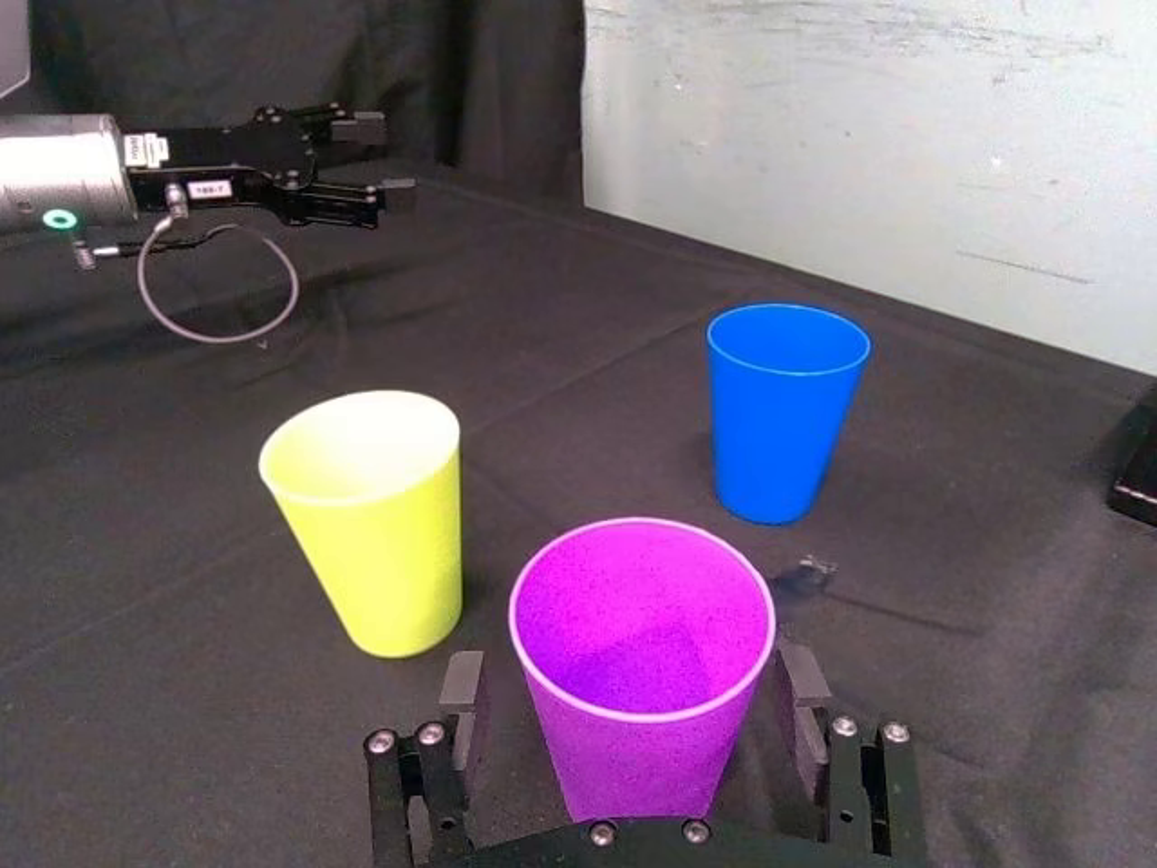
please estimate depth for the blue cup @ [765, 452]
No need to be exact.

29 cm, roughly.

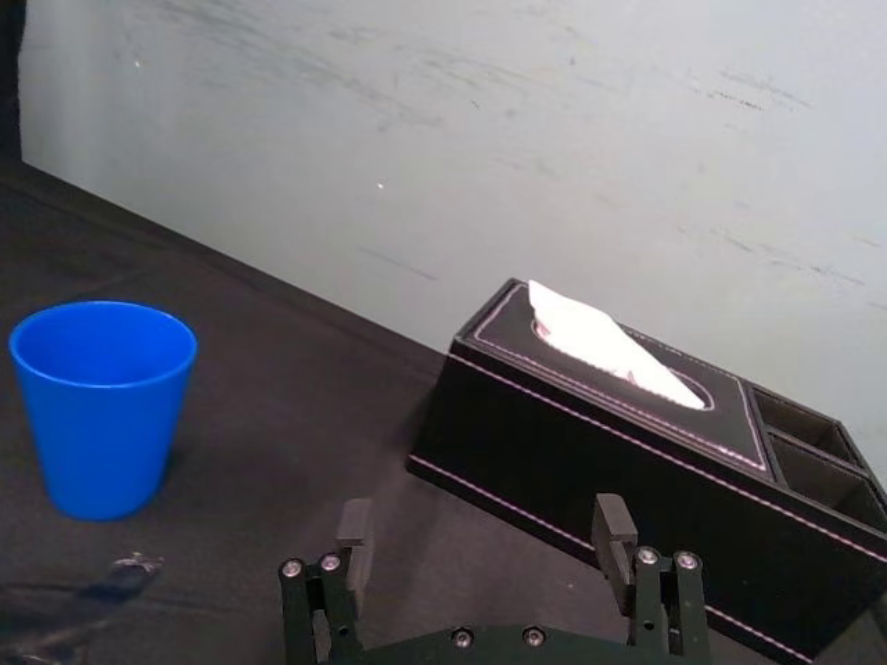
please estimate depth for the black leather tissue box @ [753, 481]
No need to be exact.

26 cm, roughly.

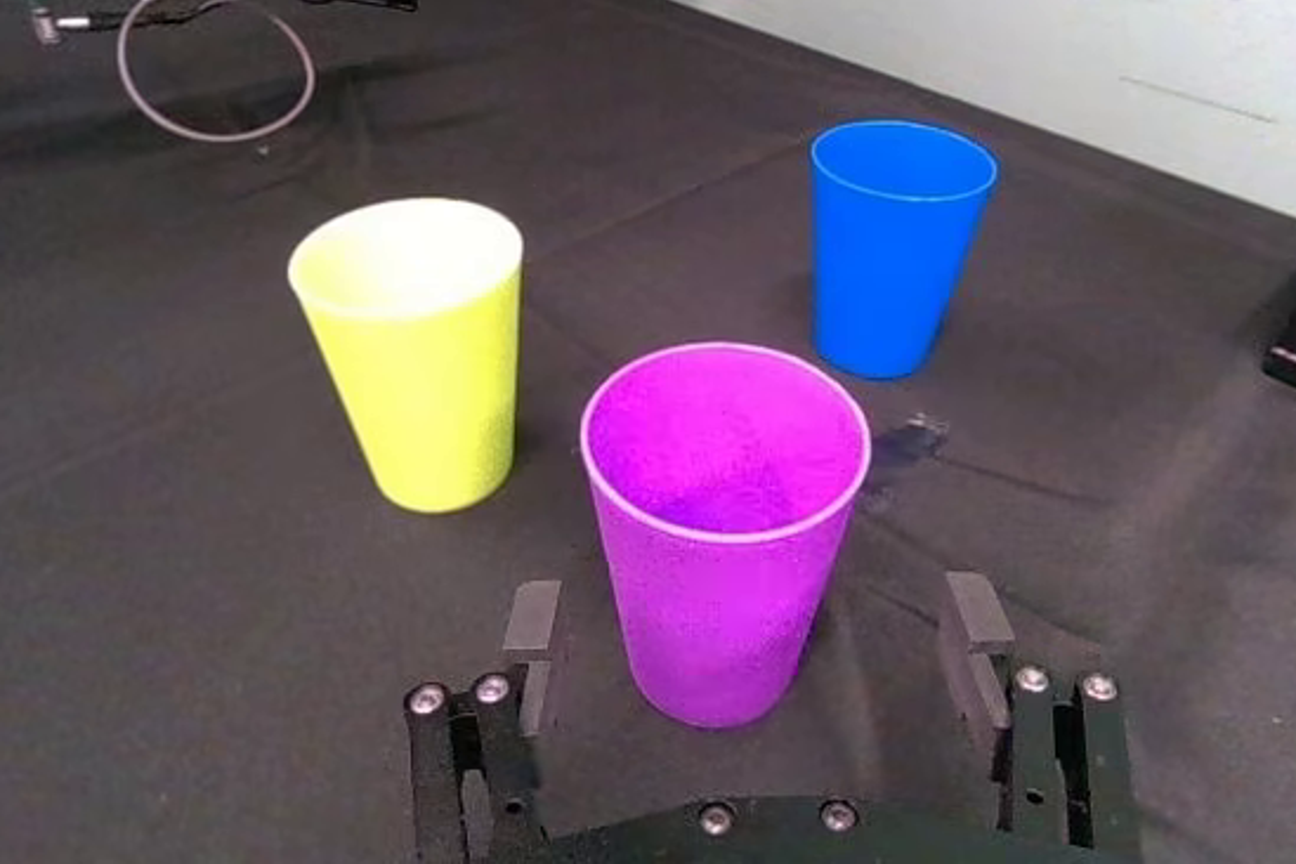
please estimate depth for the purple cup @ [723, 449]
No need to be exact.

24 cm, roughly.

